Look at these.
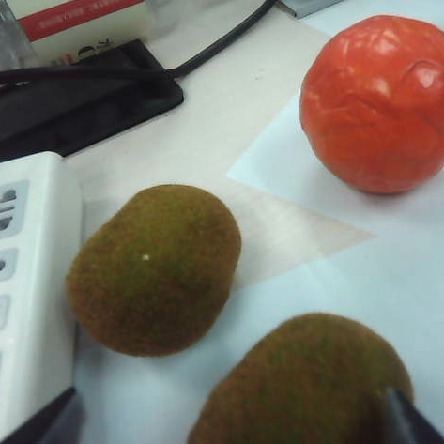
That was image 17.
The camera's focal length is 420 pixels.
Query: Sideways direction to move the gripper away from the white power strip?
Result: right
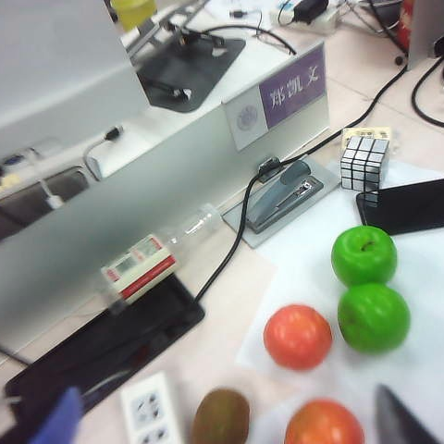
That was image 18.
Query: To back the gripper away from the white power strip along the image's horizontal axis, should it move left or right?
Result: right
